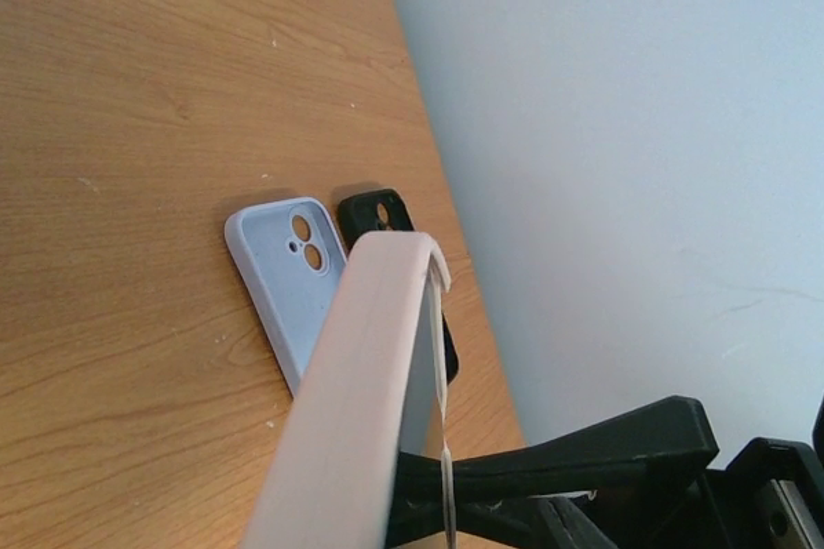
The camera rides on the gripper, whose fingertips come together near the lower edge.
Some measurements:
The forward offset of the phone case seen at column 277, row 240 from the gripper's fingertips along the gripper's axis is 21.3 cm.
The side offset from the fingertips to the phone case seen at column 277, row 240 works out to 9.0 cm to the left.
